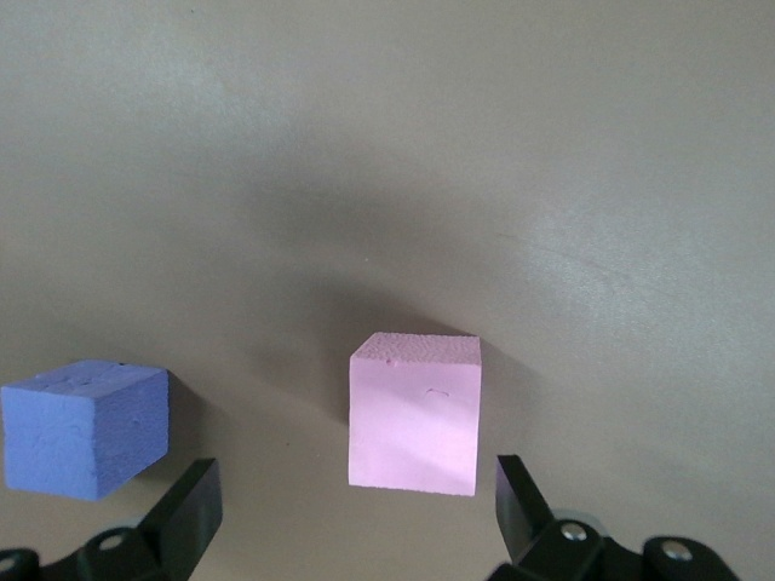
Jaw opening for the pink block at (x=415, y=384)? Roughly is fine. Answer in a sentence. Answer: It's about 59 mm across.
